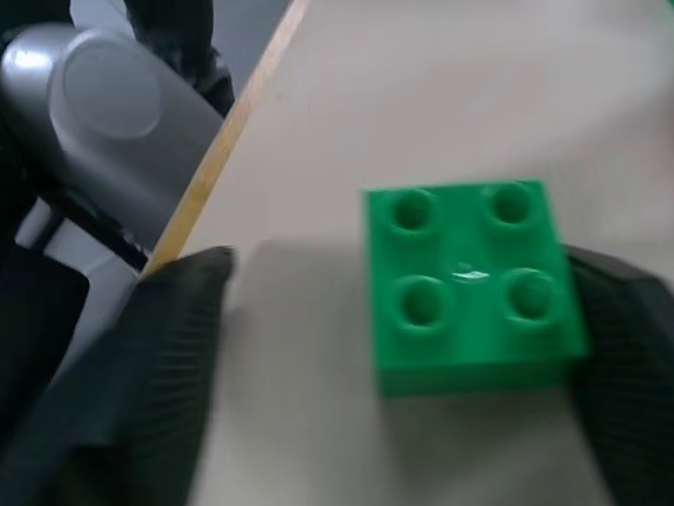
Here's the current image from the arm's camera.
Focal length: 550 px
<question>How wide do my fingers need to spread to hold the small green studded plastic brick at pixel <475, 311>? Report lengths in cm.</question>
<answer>2.9 cm.</answer>
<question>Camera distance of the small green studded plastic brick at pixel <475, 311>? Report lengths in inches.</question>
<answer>3.1 in.</answer>
